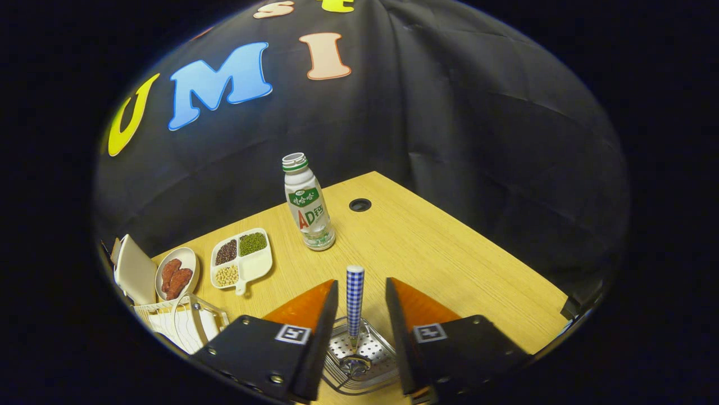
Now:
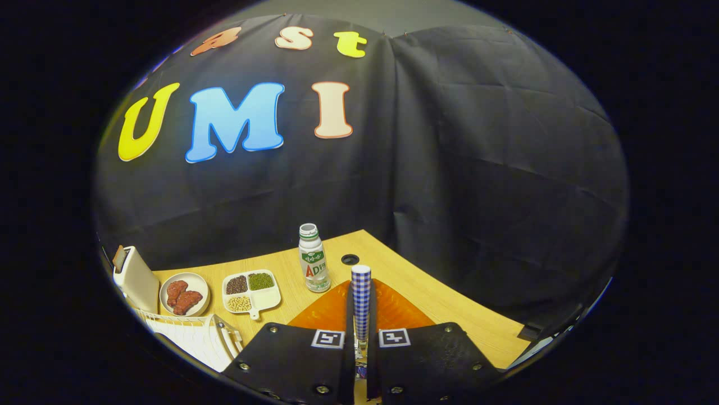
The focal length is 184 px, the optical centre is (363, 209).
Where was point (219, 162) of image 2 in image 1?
[203, 122]
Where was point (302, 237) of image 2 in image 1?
[286, 170]
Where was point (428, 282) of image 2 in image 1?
[459, 231]
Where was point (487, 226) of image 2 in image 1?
[516, 170]
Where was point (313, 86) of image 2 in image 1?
[301, 39]
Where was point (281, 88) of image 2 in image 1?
[264, 44]
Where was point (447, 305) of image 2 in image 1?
[486, 262]
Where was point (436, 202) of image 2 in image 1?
[456, 143]
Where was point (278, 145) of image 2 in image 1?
[267, 93]
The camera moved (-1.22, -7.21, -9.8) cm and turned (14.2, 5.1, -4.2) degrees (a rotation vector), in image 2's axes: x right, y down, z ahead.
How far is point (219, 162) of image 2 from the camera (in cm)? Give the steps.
Same point in image 1: (203, 122)
Lens distortion: too large to triangulate
Depth ~ 44.2 cm
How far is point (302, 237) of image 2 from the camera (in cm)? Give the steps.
Same point in image 1: (286, 170)
Lens distortion: too large to triangulate
Depth ~ 34.5 cm
